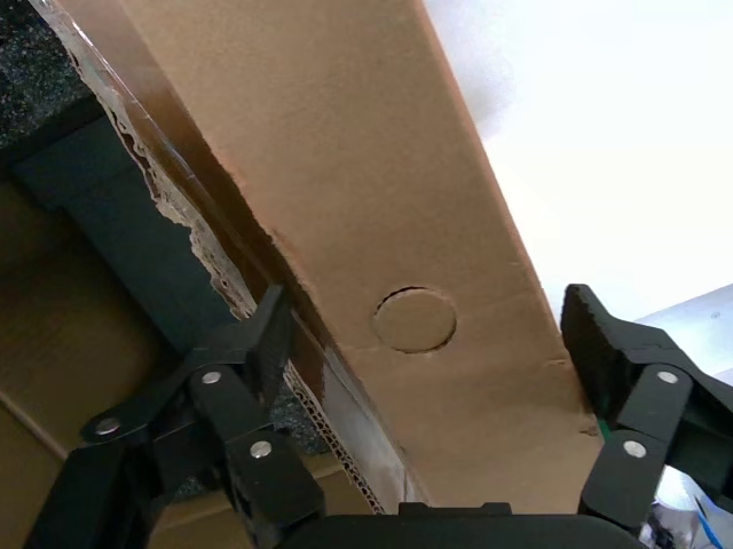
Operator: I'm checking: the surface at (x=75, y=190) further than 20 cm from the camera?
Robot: yes
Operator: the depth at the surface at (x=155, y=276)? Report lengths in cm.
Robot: 49.0 cm
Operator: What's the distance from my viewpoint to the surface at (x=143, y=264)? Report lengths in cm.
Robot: 48.3 cm
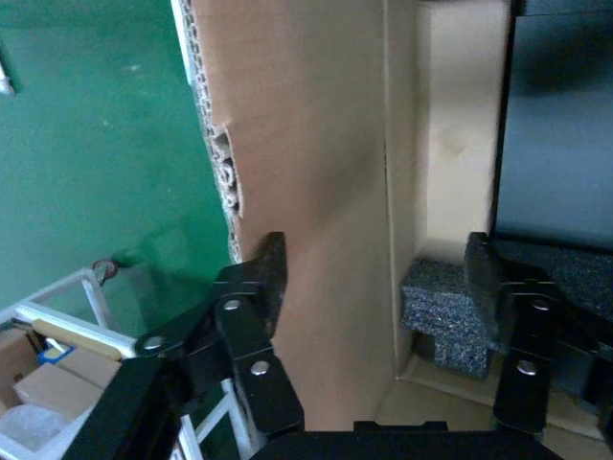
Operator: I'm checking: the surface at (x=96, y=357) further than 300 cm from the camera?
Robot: no
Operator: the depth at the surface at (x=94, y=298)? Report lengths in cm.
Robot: 180.6 cm
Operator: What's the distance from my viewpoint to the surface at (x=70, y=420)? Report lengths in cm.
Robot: 109.8 cm
